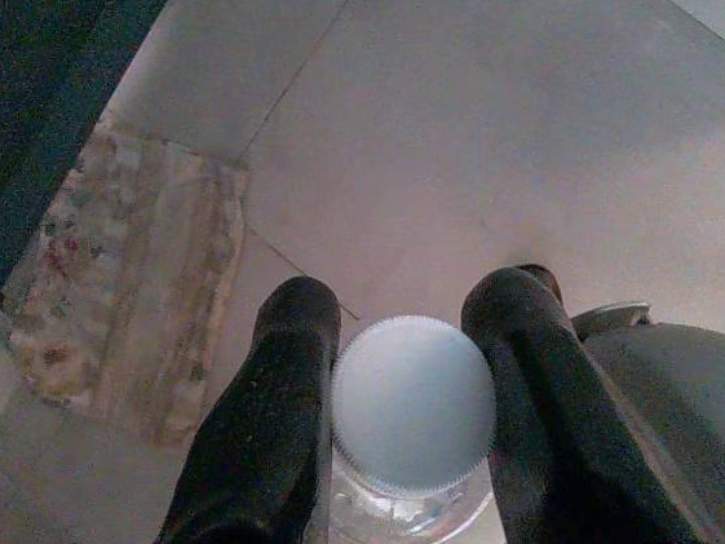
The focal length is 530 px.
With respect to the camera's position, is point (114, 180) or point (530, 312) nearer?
point (530, 312)

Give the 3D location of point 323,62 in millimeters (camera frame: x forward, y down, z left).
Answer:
(614, -243, 44)

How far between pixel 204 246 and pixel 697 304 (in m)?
0.570

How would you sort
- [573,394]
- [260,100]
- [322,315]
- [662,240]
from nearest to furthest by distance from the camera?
1. [573,394]
2. [322,315]
3. [662,240]
4. [260,100]

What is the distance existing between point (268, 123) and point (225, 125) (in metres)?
0.057

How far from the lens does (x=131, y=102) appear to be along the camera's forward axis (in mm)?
680

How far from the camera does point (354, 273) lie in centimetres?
63.7

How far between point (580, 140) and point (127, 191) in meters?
0.554

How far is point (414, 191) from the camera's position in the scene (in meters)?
0.607

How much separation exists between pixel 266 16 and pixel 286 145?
0.495 ft

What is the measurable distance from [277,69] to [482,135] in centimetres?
25.5

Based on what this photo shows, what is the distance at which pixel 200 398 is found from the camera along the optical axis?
70.7 centimetres

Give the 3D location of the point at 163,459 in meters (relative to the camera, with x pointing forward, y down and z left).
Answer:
(0.752, 0.268, 0.283)

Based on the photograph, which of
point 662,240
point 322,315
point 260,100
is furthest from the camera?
point 260,100

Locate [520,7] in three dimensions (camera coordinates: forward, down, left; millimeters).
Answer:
(556, -282, -168)

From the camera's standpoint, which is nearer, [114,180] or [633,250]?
[633,250]

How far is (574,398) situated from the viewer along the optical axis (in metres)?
0.065

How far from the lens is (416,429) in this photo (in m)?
0.078

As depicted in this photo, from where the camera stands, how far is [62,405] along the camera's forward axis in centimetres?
75.8

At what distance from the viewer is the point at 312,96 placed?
0.622 m

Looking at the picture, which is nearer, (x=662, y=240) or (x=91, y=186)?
(x=662, y=240)

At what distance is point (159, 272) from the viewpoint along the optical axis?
69.1 centimetres

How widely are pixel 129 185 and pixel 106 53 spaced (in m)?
0.157
